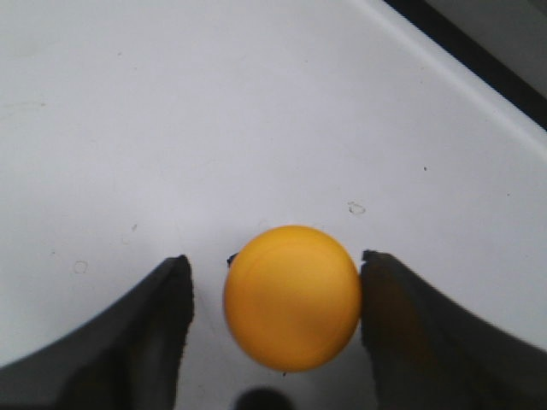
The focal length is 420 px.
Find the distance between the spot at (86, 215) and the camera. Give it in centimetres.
17.7 cm

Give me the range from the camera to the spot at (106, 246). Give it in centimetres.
17.6 cm

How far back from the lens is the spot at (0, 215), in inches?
6.7 in

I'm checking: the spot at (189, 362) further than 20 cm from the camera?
No

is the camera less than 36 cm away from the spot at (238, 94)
Yes

